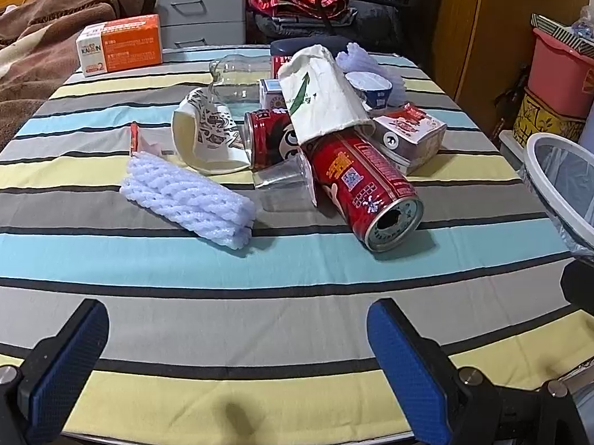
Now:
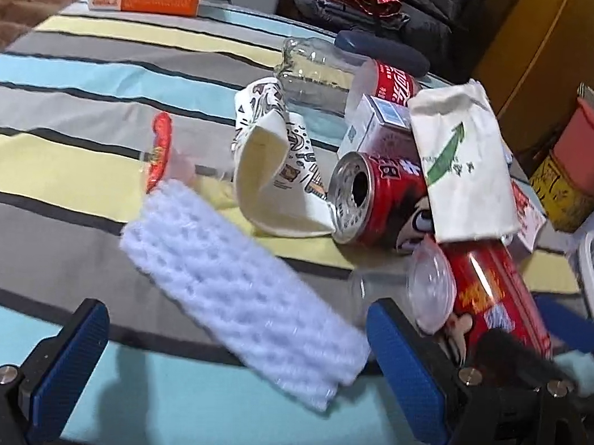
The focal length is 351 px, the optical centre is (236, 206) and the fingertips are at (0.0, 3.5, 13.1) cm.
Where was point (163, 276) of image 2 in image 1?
[141, 197]
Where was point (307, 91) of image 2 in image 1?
[236, 93]
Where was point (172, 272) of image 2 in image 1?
[145, 193]
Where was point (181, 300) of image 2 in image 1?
[151, 205]
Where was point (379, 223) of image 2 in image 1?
[261, 146]
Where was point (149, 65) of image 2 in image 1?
[132, 103]
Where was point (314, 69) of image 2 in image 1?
[235, 78]
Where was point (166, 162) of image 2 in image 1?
[137, 143]
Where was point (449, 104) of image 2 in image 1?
[296, 64]
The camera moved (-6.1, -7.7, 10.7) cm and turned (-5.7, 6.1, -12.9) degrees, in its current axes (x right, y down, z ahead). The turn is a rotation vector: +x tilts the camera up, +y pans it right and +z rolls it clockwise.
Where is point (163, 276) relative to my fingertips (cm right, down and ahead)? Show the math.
Same point in image 1: (141, 197)
Lens distortion: small
With the camera's turn undone = (141, 197) rotated by (5.7, -6.1, 12.9) degrees = (107, 135)
Disparity in y = 135 - 276 = -141 px
Pixels from centre = 135 - 206 = -71 px
Depth = (focal length × move down - pixels from centre × move ahead) / disparity = (351 × (-7.7) - (-71) × 10.7) / (-141) = (-2702.7 - (-759.7)) / (-141) = -1943 / (-141) = 13.8 cm
Right of the camera = (x - centre x) × depth / focal length = (163 - 236) × 13.8 / 351 = -2.9 cm
Down from the camera = (y - centre y) × depth / focal length = (276 - 206) × 13.8 / 351 = 2.8 cm
From the fingertips = (right, down, depth) - fingertips = (-2.9, 2.8, 13.8) - (0.0, 3.5, 13.1) = (-2.9, -0.7, 0.7) cm
Between the fingers? maybe
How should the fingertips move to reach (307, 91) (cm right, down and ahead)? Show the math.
Same point in image 1: (236, 93)
Lens distortion: small
With the camera's turn undone = (236, 93) rotated by (5.7, -6.1, 12.9) degrees = (228, 52)
Disparity in x = 228 - 307 = -79 px
Pixels from centre = 228 - 236 = -8 px
Depth = (focal length × move right - pixels from centre × move ahead) / disparity = (351 × (-6.1) - (-8) × 10.7) / (-79) = (-2141.1 - (-85.6)) / (-79) = -2055.5 / (-79) = 26.0 cm
Right of the camera ≈ 5.6 cm
Down from the camera ≈ -9.0 cm
From the fingertips = (right, down, depth) - fingertips = (5.6, -9.0, 26.0) - (0.0, 3.5, 13.1) = (5.6, -12.5, 12.9) cm
Between the fingers? no
